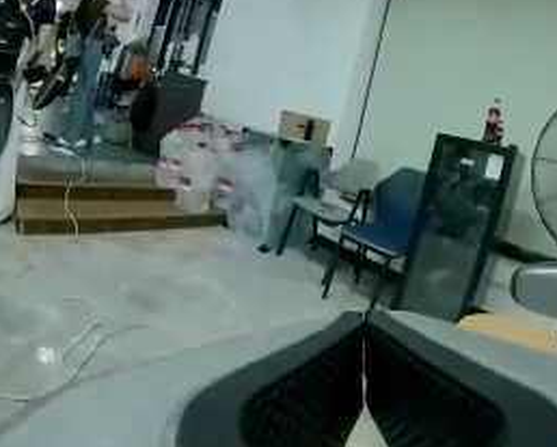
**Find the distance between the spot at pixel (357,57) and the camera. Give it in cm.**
224.9 cm from the camera.

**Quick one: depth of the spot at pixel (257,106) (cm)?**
Roughly 311.5 cm from the viewpoint.

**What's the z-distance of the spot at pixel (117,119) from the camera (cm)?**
I'd estimate 347.0 cm.

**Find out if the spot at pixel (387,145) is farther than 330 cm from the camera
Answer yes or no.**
no

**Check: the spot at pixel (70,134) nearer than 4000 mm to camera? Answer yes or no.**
yes

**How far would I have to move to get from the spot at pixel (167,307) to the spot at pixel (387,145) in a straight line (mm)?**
It's about 1856 mm.

